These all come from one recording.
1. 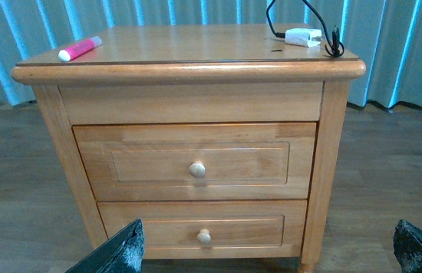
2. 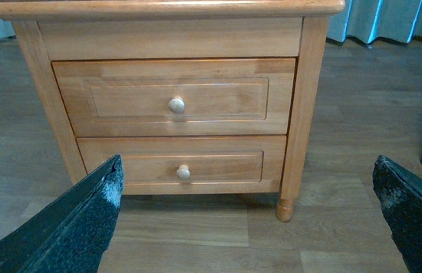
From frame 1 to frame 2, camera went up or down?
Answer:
Down.
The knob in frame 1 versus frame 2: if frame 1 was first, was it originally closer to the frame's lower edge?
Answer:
Yes.
